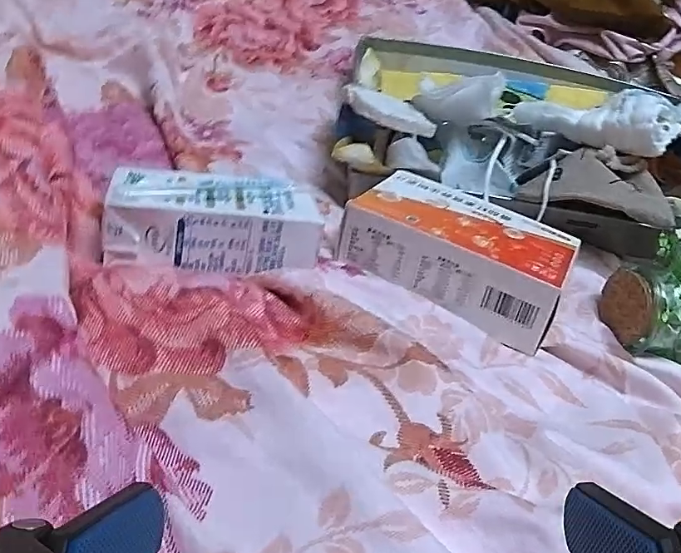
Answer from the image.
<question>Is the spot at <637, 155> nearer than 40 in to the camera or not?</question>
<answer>Yes</answer>
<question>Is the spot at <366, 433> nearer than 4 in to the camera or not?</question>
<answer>No</answer>
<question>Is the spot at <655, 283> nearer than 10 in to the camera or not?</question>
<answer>No</answer>
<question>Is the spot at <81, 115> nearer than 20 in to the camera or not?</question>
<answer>Yes</answer>
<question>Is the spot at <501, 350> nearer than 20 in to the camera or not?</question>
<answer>Yes</answer>
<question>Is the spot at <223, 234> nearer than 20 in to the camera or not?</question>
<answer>Yes</answer>
